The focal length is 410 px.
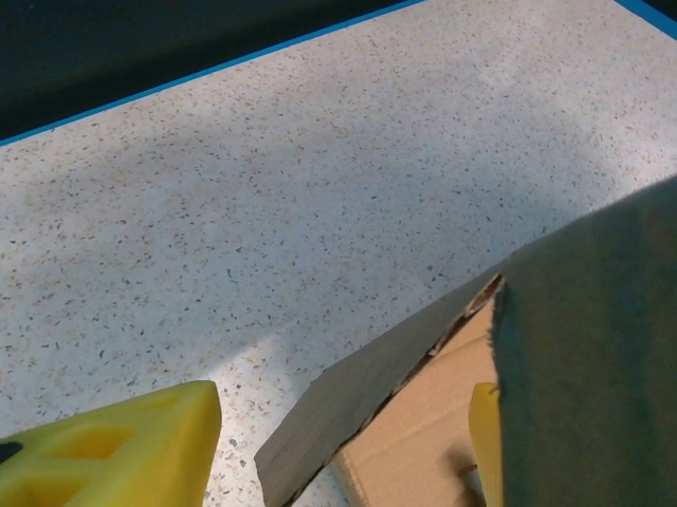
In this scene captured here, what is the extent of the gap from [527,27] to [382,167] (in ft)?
0.990

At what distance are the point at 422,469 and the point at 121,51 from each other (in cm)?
36.6

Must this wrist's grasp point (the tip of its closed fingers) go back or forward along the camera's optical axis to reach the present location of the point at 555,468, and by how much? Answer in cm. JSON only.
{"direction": "back", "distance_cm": 3.4}

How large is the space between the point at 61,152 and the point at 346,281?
22.8cm

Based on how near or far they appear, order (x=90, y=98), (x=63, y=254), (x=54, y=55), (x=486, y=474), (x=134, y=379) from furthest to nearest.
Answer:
(x=90, y=98) → (x=54, y=55) → (x=63, y=254) → (x=134, y=379) → (x=486, y=474)

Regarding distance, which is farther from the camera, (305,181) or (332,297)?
(305,181)

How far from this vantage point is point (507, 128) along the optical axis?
38.2 centimetres

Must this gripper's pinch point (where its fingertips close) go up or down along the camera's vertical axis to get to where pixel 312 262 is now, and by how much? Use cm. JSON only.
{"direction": "up", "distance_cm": 2.8}

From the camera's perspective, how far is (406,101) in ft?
1.248

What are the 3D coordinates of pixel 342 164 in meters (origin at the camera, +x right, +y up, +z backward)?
(0.003, 0.071, -0.331)

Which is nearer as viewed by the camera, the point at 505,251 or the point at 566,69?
the point at 505,251

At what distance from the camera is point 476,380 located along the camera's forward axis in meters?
0.255

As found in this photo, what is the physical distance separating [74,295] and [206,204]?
0.331 ft

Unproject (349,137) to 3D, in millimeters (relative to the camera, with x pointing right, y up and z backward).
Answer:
(9, 97, -347)

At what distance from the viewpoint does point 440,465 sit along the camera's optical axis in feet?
0.753

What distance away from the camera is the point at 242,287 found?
0.876 ft

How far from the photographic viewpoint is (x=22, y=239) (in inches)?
10.29

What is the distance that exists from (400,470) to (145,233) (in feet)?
0.712

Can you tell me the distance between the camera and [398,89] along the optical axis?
38.7cm

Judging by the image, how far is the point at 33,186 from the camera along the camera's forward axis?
0.923ft

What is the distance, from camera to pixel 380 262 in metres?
0.292

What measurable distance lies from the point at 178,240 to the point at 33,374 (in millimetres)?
110

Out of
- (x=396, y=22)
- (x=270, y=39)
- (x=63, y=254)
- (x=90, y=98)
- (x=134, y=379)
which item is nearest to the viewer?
(x=134, y=379)

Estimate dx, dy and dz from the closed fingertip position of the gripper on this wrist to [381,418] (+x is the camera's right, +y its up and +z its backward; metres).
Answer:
(0.023, -0.062, -0.144)

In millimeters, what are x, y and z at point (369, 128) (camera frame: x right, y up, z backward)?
(27, 108, -356)

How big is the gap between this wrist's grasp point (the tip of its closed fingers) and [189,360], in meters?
0.174
